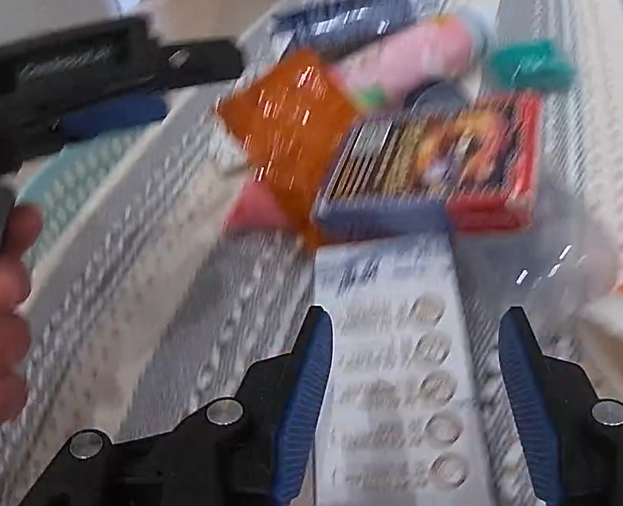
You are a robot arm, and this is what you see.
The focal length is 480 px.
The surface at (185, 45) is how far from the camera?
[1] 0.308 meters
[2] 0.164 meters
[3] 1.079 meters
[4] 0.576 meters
[2]
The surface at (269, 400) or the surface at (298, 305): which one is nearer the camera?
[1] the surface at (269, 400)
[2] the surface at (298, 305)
[1]
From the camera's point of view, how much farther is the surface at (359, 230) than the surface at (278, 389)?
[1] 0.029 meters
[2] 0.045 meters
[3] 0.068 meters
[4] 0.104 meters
[4]
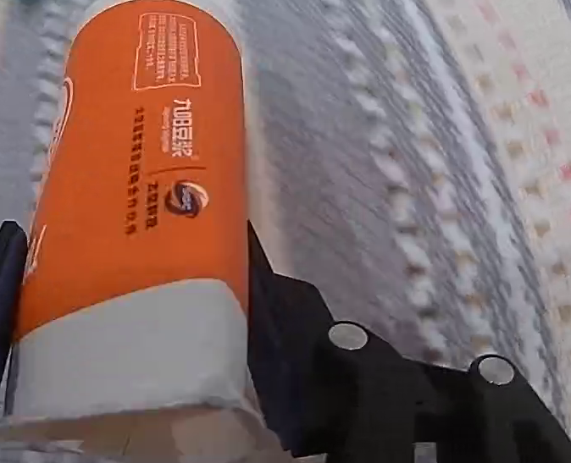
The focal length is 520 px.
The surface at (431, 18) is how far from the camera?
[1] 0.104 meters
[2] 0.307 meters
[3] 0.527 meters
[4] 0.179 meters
[4]
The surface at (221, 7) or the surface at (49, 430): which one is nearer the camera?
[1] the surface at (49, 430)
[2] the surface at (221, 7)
[1]
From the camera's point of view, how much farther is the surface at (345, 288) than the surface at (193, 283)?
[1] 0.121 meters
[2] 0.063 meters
[2]
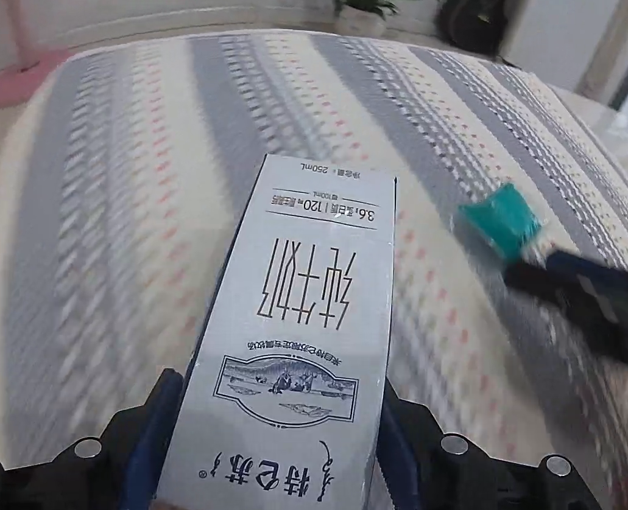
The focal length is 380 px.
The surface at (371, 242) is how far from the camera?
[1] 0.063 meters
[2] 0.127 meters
[2]
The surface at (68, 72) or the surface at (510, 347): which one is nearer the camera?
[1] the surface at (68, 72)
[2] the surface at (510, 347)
[2]
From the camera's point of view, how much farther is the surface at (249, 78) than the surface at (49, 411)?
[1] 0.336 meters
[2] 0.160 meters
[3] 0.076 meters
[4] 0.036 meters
[2]
